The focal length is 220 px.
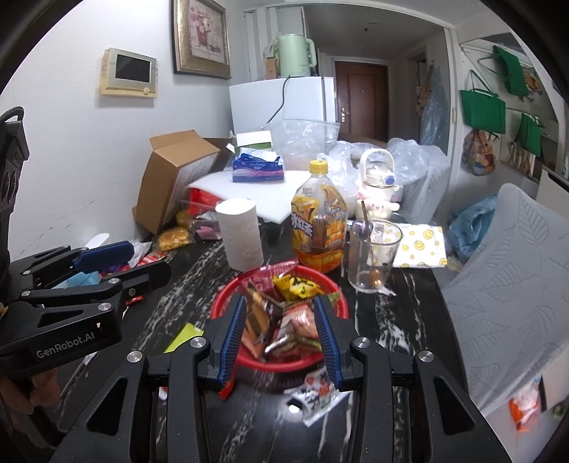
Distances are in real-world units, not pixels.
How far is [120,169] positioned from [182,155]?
8.02 inches

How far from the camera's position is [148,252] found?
0.496m

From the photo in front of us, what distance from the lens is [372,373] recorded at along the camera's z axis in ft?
0.201

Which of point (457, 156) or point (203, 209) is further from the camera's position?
point (457, 156)

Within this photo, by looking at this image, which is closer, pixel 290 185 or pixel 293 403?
pixel 293 403

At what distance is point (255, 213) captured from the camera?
0.386 m

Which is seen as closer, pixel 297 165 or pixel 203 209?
pixel 203 209

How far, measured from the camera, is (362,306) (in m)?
0.334

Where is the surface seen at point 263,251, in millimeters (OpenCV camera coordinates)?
(-37, 18, 483)

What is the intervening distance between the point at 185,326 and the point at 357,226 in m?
0.327

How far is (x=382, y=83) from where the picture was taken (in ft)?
8.610

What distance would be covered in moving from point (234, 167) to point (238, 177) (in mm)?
30

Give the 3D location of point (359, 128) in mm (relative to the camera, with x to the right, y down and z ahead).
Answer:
(1357, -1963, 3211)

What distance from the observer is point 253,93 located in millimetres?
858

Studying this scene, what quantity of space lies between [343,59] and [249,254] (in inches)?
148.82

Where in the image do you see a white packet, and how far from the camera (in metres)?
(316, 391), 0.201 metres

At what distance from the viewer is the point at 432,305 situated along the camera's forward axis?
1.005ft

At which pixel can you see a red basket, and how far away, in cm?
[220, 302], 29.3 cm

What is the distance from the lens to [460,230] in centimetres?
117.9
